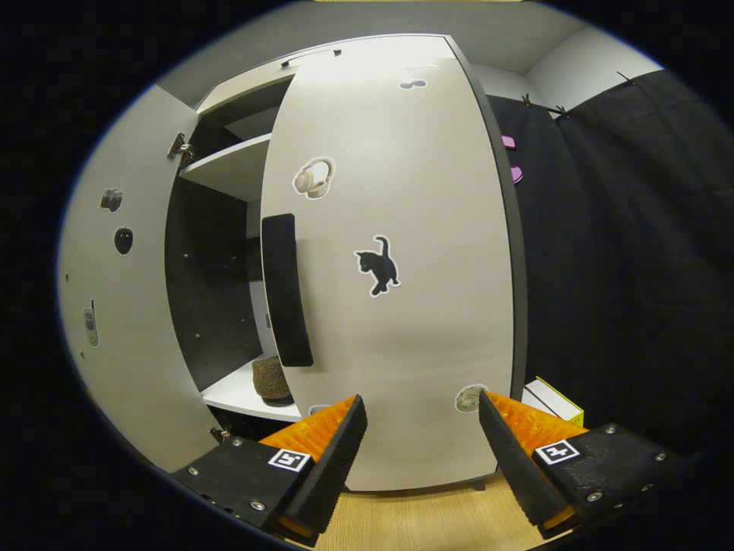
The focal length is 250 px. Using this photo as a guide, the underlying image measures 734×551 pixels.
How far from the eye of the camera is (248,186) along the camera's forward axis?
48.7 centimetres

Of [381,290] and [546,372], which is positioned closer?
[381,290]

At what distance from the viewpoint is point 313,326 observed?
0.747ft

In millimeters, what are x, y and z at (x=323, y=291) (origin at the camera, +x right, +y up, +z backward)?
(-41, -17, -225)

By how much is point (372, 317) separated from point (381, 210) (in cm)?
11.3

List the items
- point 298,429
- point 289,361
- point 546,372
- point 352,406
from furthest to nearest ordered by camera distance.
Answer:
point 546,372 > point 289,361 > point 352,406 > point 298,429

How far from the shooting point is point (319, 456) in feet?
0.248

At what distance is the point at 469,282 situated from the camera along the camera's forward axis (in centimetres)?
21.2

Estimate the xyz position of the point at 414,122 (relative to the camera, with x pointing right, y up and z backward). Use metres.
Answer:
(0.042, 0.192, -0.215)

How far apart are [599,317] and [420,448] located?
79.6 cm

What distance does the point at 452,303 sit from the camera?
214mm

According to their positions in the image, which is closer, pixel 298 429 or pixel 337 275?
pixel 298 429

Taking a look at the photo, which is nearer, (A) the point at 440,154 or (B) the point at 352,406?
(B) the point at 352,406

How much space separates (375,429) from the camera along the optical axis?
22.8cm

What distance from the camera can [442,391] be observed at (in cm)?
21.8

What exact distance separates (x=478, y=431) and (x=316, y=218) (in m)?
0.324

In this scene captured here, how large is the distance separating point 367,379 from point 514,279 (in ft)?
0.612

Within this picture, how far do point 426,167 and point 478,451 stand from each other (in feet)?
1.290

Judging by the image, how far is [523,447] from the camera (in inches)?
2.40

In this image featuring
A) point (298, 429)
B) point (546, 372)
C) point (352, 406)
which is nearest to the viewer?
point (298, 429)

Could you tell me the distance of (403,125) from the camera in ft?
0.709

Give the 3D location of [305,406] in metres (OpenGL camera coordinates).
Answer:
(-0.079, -0.168, -0.238)

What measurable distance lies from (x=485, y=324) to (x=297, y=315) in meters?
0.173
